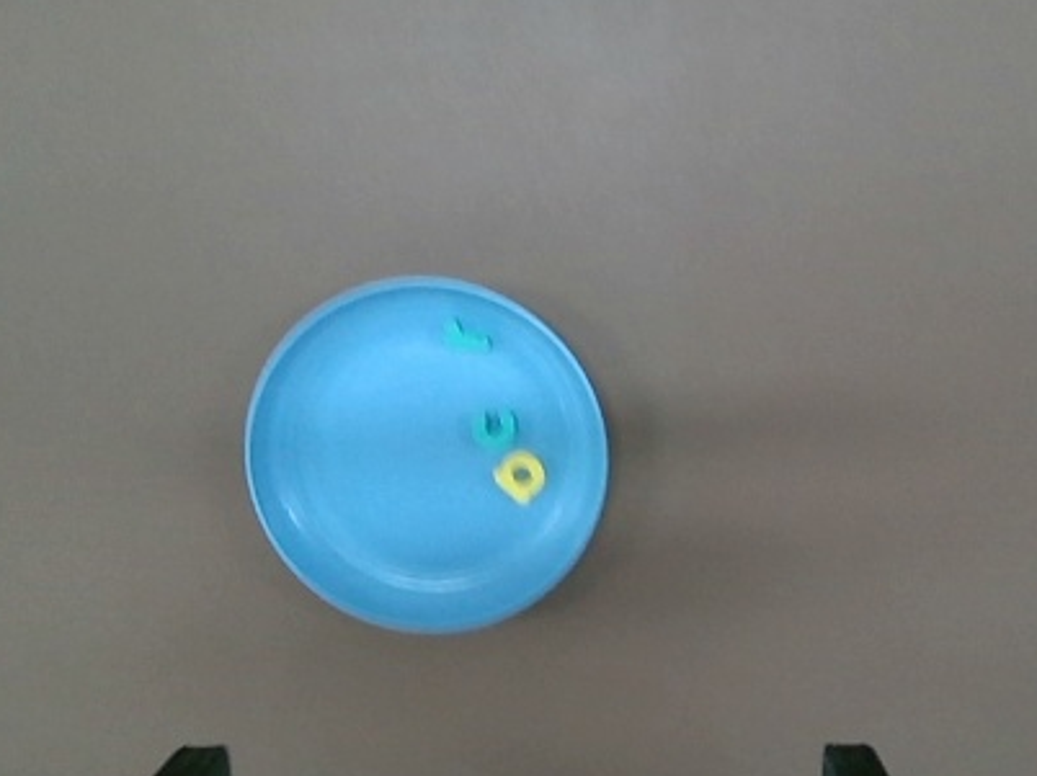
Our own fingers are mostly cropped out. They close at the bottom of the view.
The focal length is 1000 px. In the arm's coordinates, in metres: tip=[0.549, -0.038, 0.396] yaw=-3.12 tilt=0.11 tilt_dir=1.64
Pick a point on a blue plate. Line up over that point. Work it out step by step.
Blue plate: pixel (426, 439)
Spot straight below the gripper: (570, 361)
Offset right in the picture ≈ -0.082 m
Offset up in the picture ≈ -0.045 m
Picture right, in the arm's axes = (cos(yaw), sin(yaw)) = (cos(-3.12), sin(-3.12)) = (-1.000, -0.022)
Picture up, in the arm's axes = (-sin(yaw), cos(yaw)) = (0.022, -1.000)
Move = offset right * picture right + offset up * picture up = -0.082 * (-1.000, -0.022) + (-0.045) * (0.022, -1.000) = (0.081, 0.047) m
Goal = tip + move = (0.549, -0.038) + (0.081, 0.047) = (0.630, 0.009) m
Length of the move = sqrt(0.081^2 + 0.047^2) = 0.094 m
Lined up before the move (within 0.02 m)? 0.094 >= 0.02, so no
